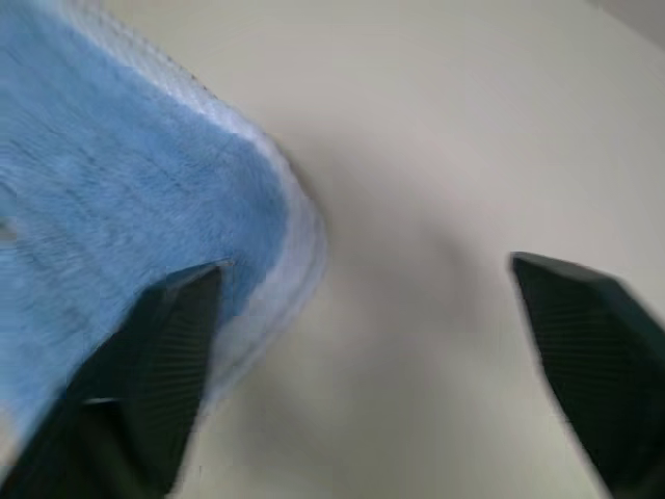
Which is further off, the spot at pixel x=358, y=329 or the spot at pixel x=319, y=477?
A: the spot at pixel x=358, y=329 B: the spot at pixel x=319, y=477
A
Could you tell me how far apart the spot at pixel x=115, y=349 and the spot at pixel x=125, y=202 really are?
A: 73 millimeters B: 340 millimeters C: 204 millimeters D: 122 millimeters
A
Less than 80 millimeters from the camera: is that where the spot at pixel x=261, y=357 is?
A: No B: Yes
A
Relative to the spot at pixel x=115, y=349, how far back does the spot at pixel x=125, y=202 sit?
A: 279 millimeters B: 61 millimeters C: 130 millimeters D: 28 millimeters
B
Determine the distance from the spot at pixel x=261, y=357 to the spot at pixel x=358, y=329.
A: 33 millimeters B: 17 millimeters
A
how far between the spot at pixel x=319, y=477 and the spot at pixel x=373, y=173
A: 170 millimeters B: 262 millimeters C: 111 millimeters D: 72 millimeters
C
